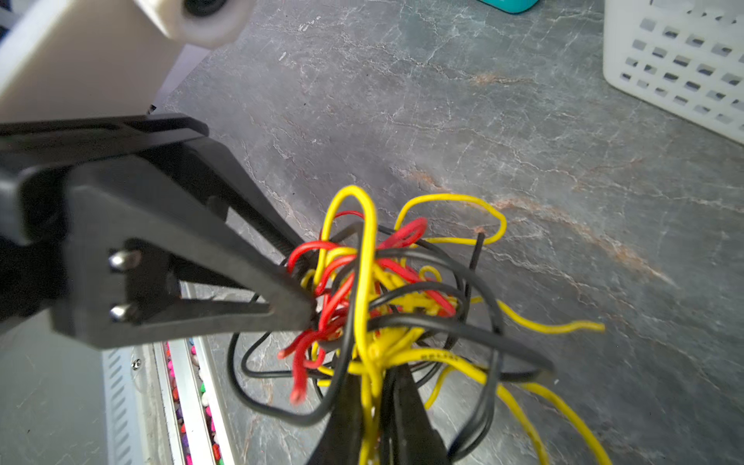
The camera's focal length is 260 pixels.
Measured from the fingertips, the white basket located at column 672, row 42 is 203 millimeters away.
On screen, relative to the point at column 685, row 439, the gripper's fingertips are higher.
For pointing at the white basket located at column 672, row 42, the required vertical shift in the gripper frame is up.
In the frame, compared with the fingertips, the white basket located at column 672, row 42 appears higher.
